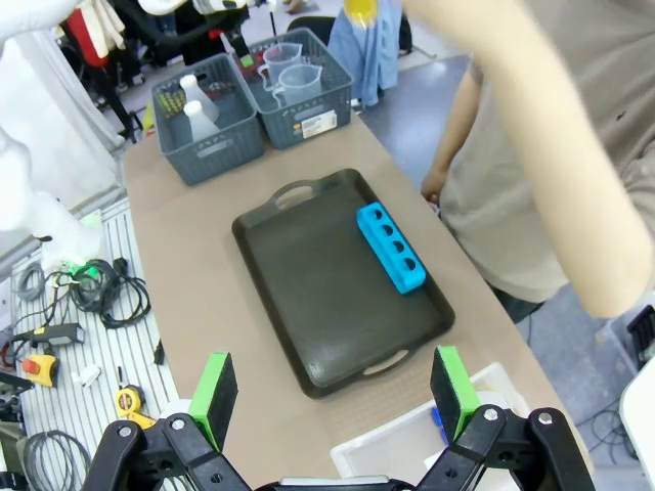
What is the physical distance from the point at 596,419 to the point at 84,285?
78.14 inches

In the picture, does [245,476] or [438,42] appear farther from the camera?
[438,42]

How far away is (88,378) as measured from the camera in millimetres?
729

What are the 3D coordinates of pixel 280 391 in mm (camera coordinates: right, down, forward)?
(-81, 235, 600)

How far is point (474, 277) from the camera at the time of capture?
0.660m

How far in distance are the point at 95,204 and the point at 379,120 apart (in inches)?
70.01

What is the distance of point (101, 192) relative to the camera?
1.968 metres

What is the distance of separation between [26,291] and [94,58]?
4.146ft

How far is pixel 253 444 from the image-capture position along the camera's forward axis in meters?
0.561

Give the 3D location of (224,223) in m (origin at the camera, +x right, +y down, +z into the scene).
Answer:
(-0.219, -0.062, 0.766)

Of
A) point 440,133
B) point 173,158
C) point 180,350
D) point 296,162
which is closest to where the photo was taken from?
point 180,350

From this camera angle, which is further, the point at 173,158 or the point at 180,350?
the point at 173,158

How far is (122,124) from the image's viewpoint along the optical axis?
2.231m

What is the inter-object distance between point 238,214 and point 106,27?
57.86 inches

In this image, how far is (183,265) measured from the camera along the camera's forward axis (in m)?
0.728

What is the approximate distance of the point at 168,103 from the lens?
892 millimetres

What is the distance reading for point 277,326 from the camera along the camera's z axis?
628 millimetres

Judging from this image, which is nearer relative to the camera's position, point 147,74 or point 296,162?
point 296,162

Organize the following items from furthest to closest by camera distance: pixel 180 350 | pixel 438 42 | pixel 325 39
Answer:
pixel 438 42 > pixel 325 39 > pixel 180 350

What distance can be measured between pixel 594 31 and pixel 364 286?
1.807 feet

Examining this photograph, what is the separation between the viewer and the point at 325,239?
28.31 inches

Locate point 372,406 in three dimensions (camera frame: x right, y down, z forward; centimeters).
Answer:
(7.2, 25.3, 57.4)

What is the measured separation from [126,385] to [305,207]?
1.939 feet
